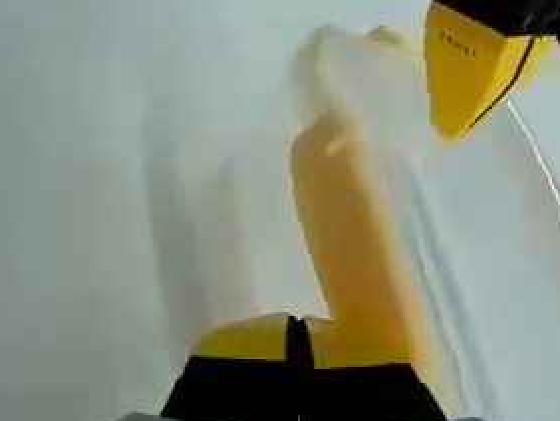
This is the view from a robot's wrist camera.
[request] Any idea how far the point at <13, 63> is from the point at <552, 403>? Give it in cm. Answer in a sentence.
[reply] The distance from the point at <13, 63> to the point at <552, 403> is 35.4 cm.
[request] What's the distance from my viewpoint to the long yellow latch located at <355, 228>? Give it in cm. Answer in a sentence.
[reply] The range from the camera to the long yellow latch located at <355, 228> is 11.1 cm.
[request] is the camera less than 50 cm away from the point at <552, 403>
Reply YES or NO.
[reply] YES.
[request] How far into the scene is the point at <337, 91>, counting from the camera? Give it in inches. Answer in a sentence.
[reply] The point at <337, 91> has a depth from the camera of 9.9 in.
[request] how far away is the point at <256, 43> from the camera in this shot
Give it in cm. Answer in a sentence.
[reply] The point at <256, 43> has a depth from the camera of 23.4 cm.
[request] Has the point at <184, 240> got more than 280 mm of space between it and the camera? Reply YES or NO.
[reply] NO.
